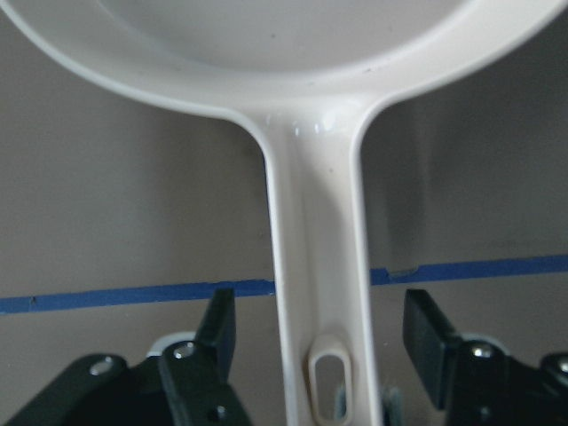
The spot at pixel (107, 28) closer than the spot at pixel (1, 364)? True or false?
True.

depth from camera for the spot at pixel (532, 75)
About 185 millimetres.

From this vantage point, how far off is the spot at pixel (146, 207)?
Depth: 202 millimetres.

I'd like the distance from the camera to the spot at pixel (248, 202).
It's roughly 201 millimetres from the lens.

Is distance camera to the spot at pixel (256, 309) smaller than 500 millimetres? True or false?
True.

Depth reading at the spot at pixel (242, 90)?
169 millimetres or so.

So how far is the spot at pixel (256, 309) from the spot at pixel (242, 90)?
Roughly 110 millimetres.

